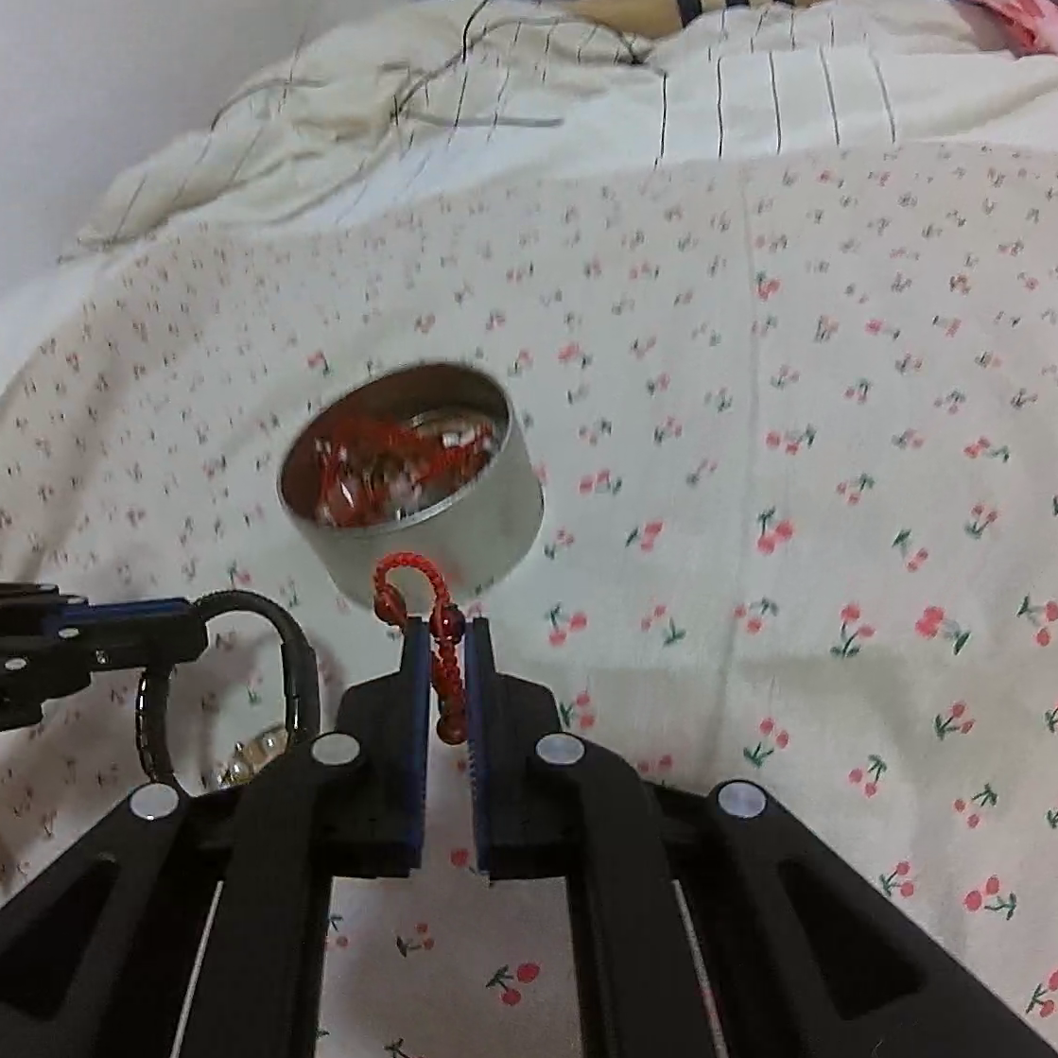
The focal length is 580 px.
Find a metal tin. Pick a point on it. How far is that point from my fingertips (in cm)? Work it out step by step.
Where the fingertips would meet: pixel (452, 656), depth ~ 12.9 cm
Metal tin: pixel (473, 533), depth ~ 20.0 cm
Forward = object depth - fingertip depth = 20.0 - 12.9 = 7.1 cm
Right of the fingertips ~ 0.8 cm
Down from the fingertips ~ -2.4 cm
Distance = sqrt(forward**2 + right**2 + down**2) = sqrt(7.1**2 + 0.8**2 + (-2.4)**2) = 7.5 cm
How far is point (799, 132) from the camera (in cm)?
36.2
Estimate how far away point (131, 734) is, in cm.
22.2
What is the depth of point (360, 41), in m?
0.70
